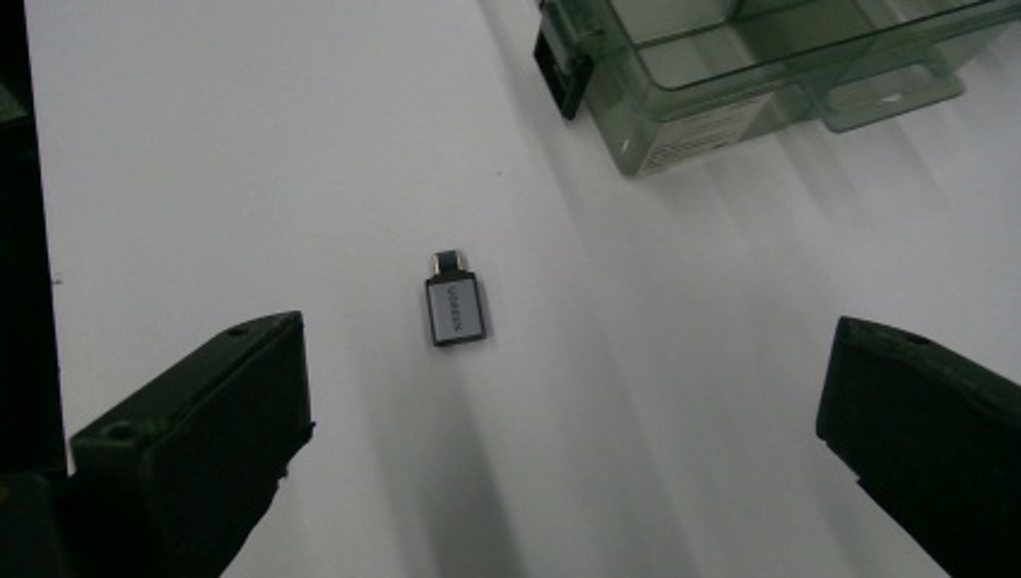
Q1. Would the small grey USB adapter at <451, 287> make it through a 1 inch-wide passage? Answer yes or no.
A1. Yes.

